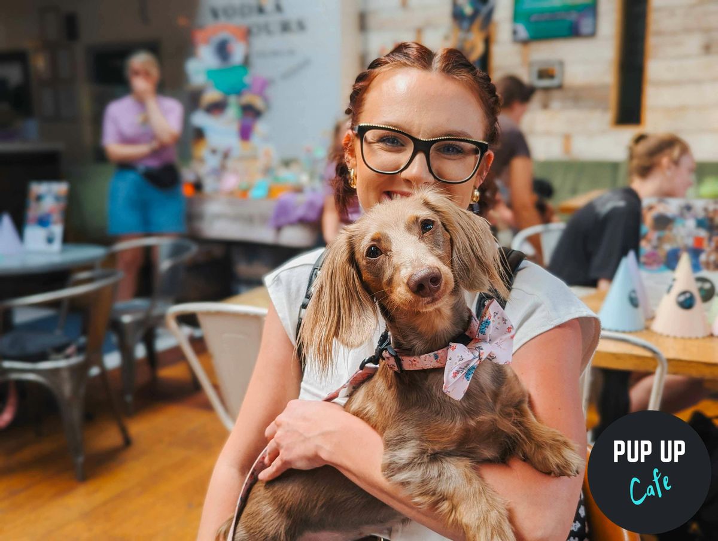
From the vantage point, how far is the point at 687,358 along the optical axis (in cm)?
166

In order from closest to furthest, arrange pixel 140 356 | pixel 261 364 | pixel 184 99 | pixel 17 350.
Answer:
1. pixel 261 364
2. pixel 17 350
3. pixel 140 356
4. pixel 184 99

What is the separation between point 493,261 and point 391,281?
0.45 feet

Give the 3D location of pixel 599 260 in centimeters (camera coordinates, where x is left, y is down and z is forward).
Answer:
(-96, -4, 253)

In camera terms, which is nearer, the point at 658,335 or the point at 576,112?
the point at 658,335

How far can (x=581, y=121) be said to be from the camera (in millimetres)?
5188

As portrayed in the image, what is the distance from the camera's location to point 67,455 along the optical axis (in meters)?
3.14

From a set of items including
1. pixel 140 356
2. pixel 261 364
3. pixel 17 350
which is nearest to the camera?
pixel 261 364

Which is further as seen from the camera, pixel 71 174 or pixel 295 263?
pixel 71 174

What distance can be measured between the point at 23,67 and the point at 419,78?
20.8 feet

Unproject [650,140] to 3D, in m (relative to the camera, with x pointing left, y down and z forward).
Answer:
(-1.26, -0.56, 2.74)

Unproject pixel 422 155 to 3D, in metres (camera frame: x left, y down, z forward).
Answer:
(-0.09, -0.16, 0.91)

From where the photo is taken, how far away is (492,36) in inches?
207

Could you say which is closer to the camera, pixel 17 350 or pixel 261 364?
pixel 261 364

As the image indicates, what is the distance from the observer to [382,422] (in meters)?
0.81

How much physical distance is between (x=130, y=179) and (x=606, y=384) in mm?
3715

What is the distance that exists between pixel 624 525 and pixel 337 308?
1.48ft

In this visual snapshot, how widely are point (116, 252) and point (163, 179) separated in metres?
0.64

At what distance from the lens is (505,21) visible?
515 centimetres

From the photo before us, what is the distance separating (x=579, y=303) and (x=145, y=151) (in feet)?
13.6

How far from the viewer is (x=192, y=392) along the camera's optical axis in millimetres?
3969

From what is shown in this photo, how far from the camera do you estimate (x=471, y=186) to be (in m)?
0.96

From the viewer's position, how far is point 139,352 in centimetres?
471
